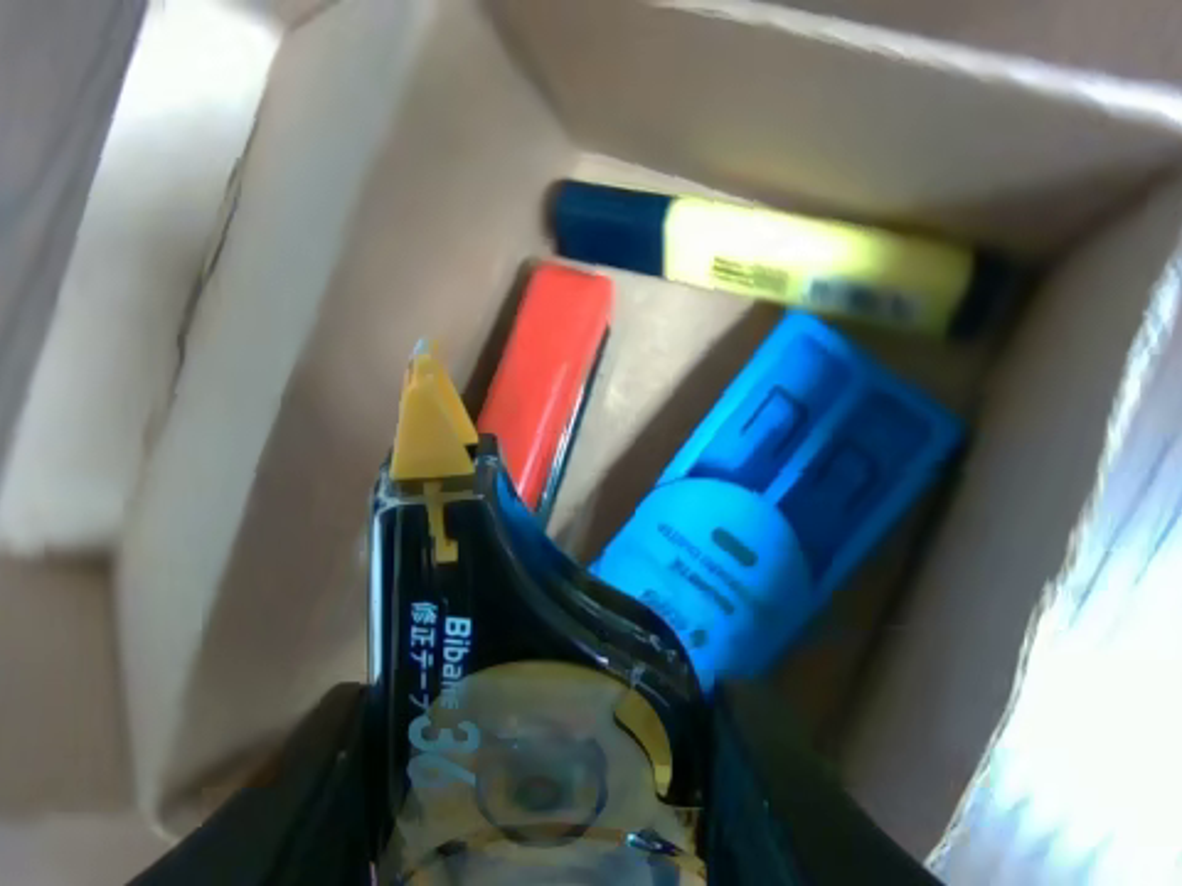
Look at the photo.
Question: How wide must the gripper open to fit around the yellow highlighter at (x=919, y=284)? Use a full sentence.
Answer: The yellow highlighter at (x=919, y=284) has a width of 0.023 m.

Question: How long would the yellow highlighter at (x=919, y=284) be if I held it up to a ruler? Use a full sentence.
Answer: Tip to tip, the yellow highlighter at (x=919, y=284) measures about 0.117 m.

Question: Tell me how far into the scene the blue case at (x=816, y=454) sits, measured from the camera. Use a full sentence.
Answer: The depth of the blue case at (x=816, y=454) is 0.205 m.

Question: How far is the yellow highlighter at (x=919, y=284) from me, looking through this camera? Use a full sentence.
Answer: The picture puts the yellow highlighter at (x=919, y=284) at a depth of 0.196 m.

